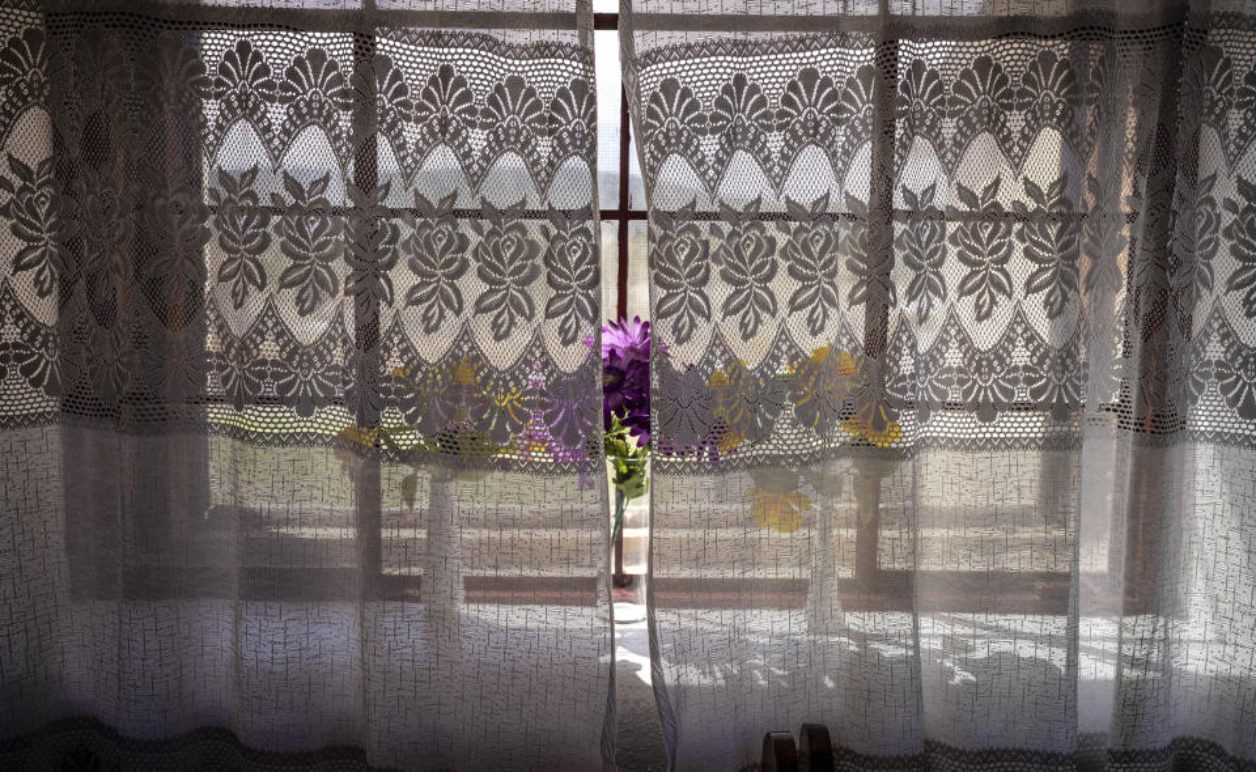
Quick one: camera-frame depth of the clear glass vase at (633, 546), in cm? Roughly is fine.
Approximately 160 centimetres.
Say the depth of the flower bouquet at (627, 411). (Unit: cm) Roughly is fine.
Approximately 145 centimetres.
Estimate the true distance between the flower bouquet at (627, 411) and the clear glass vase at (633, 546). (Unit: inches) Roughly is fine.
Approximately 9 inches.
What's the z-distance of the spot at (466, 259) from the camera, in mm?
Approximately 1315 millimetres.
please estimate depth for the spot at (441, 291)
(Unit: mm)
Approximately 1315 millimetres.
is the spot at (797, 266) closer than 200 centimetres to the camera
Yep.
